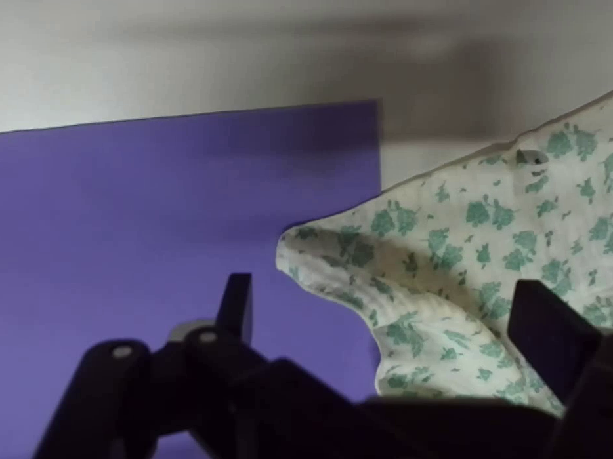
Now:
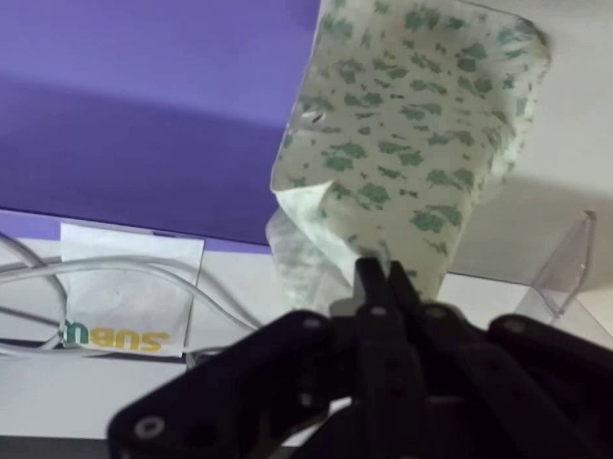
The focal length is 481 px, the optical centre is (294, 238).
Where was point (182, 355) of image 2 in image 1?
out of view
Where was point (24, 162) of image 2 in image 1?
out of view
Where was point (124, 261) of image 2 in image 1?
out of view
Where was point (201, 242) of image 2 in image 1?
out of view
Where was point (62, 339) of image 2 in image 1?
out of view
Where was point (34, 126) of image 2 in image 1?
out of view
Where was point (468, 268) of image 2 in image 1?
out of view
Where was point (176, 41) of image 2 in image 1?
hidden
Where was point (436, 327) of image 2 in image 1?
on the gripper
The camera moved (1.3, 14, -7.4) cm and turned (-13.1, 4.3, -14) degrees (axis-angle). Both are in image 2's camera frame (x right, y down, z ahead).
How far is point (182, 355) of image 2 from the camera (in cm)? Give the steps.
In image 1: out of view, so can't triangulate
Depth by eye: about 54.5 cm
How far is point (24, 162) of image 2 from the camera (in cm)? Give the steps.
In image 1: out of view, so can't triangulate
Depth by eye: about 39.5 cm
